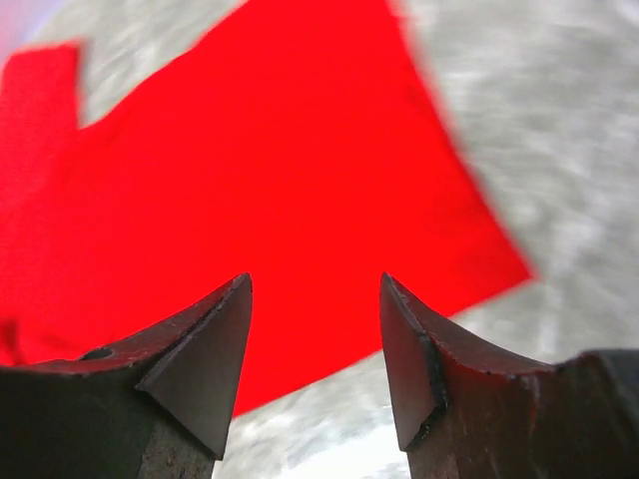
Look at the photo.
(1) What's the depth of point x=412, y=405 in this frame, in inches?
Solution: 3.5 in
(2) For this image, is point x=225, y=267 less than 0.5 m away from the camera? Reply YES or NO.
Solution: YES
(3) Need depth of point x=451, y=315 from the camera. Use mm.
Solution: 263 mm
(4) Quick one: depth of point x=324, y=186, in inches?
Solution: 11.9 in
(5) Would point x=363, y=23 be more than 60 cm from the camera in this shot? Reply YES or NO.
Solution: NO
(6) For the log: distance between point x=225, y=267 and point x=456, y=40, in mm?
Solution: 249 mm
